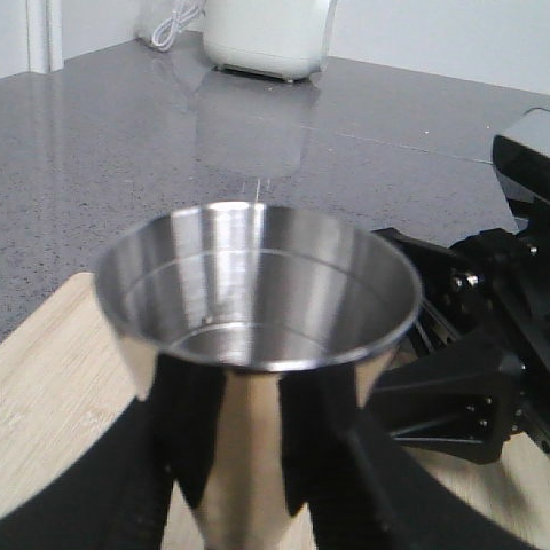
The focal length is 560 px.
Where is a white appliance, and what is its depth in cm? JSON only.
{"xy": [276, 39], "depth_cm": 90.0}
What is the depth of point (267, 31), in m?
0.90
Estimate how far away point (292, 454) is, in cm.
7.9
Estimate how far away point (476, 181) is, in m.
0.64
